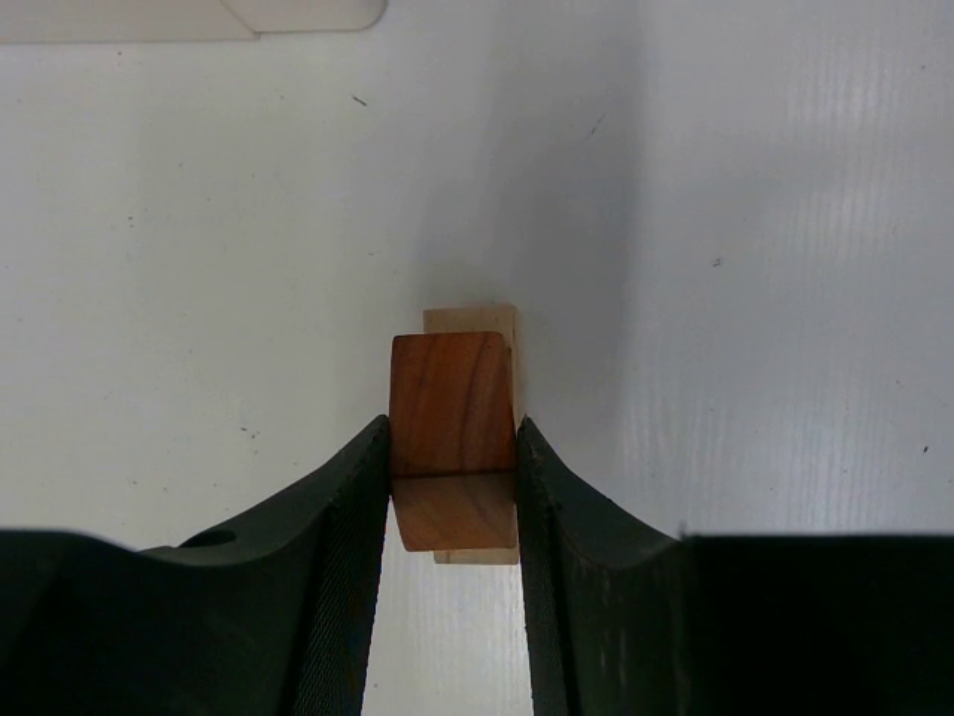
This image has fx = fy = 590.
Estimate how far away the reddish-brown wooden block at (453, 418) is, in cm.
15.1
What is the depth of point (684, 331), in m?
0.233
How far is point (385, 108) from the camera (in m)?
0.242
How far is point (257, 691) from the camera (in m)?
0.064
